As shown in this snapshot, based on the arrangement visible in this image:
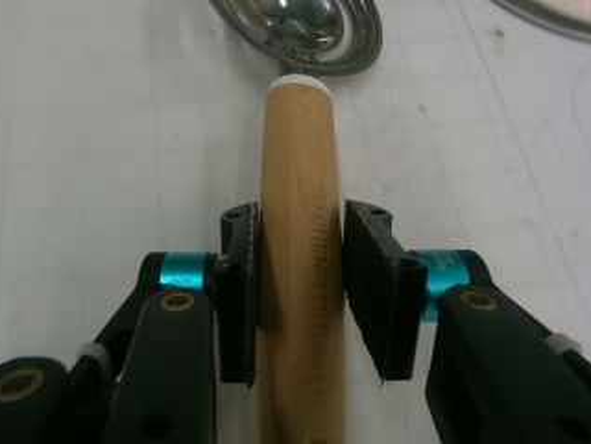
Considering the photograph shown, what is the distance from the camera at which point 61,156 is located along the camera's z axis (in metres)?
0.125

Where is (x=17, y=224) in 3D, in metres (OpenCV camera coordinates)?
(-0.085, 0.001, 0.115)

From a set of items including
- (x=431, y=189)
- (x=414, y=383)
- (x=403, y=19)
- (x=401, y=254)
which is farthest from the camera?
(x=403, y=19)

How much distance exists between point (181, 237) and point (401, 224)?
0.069 meters

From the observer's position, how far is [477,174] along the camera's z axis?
0.467 ft

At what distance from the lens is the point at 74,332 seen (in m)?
0.107

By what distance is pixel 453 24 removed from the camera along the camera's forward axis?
0.545 ft

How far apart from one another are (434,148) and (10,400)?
0.137 m

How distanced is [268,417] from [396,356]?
0.088 feet

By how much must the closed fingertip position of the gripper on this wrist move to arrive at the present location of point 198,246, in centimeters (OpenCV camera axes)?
(-2.8, 0.1, 0.7)

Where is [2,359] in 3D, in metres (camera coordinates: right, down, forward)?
(-0.080, 0.038, 0.102)

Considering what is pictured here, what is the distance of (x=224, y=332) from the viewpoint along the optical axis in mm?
70

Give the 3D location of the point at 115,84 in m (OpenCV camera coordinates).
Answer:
(-0.064, -0.049, 0.136)

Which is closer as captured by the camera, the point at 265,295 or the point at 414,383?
the point at 265,295

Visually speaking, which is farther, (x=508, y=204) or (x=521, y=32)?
(x=521, y=32)

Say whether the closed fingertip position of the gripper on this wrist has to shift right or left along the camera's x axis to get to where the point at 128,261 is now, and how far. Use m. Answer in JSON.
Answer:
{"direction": "left", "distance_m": 0.049}

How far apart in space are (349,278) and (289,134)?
36mm

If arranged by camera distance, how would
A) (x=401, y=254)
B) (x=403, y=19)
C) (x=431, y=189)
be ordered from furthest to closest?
1. (x=403, y=19)
2. (x=431, y=189)
3. (x=401, y=254)

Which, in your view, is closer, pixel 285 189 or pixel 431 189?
pixel 285 189

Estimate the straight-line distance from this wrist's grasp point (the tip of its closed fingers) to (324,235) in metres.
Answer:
0.026

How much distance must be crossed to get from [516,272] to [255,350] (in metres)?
0.092

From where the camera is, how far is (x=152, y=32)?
14.7 centimetres

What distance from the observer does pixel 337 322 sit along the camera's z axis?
0.083 m

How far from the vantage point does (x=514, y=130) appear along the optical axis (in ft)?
0.496

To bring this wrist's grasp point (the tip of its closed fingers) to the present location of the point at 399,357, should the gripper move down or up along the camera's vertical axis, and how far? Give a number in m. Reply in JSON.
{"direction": "down", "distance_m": 0.018}

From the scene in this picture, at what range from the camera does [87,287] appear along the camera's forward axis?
0.112 meters
